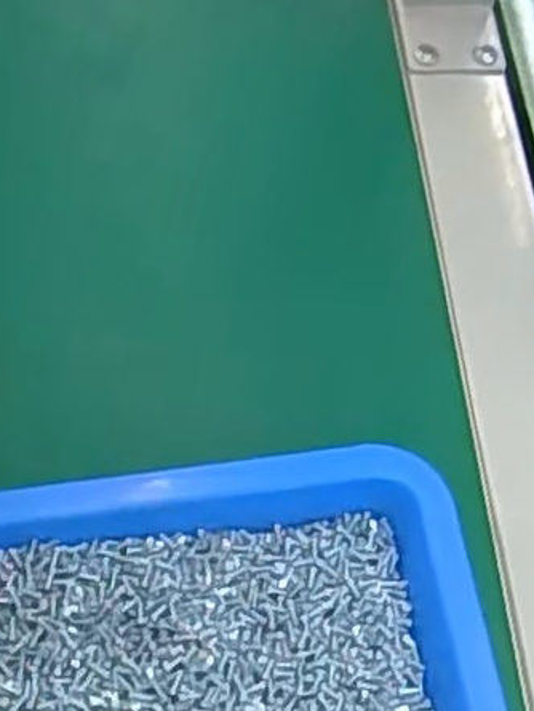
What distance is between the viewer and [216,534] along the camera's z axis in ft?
0.992

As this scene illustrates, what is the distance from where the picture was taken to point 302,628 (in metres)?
0.295

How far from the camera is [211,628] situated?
29.2cm

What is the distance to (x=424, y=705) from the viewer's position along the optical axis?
0.937 feet

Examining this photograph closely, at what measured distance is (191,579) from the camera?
296mm

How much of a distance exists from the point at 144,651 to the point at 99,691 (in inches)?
0.64

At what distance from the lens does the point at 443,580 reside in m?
0.294

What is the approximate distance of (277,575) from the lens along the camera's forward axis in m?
0.301

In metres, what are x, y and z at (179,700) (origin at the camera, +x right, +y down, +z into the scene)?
(-0.024, 0.096, 0.281)

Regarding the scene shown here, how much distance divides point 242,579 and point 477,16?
0.255 metres

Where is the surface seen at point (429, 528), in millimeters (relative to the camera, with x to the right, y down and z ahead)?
(47, 51, 296)

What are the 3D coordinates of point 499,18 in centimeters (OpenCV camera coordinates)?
(9.6, -13.8, 42.5)

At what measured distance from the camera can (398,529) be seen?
1.017 ft

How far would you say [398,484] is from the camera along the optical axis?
29.8cm

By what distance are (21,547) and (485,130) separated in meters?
0.232

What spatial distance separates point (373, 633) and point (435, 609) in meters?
0.020
